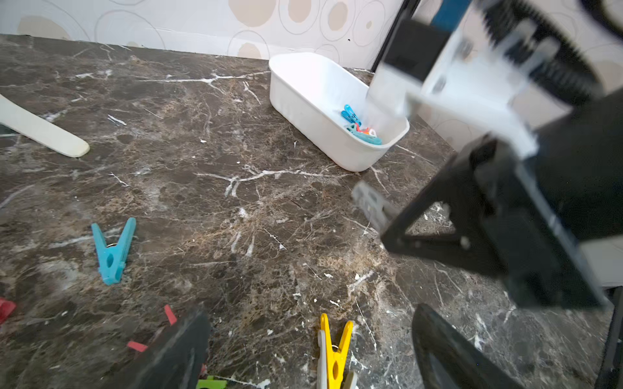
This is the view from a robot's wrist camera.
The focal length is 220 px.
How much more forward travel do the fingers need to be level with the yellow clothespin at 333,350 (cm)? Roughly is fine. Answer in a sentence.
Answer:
The fingertips would come level with the yellow clothespin at 333,350 after a forward move of 6 centimetres.
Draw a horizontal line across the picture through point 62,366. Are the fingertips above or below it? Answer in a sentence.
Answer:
The fingertips appear above point 62,366 in the picture.
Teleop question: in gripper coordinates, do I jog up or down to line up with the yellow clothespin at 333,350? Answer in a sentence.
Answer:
In the gripper frame, pointing straight at the yellow clothespin at 333,350 requires the gripper to move down.
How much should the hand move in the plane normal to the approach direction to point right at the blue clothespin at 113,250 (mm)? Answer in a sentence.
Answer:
To center the blue clothespin at 113,250 on the tool axis, the gripper moves 166 millimetres to the left and 36 millimetres down.
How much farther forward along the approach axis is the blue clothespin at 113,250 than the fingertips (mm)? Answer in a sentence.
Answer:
In the gripper's forward direction, the gap from the tips to the blue clothespin at 113,250 measures 82 millimetres.
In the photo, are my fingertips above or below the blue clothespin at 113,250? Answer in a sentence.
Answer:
The fingertips appear below the blue clothespin at 113,250 in the photo.
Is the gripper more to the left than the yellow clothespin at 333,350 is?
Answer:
yep
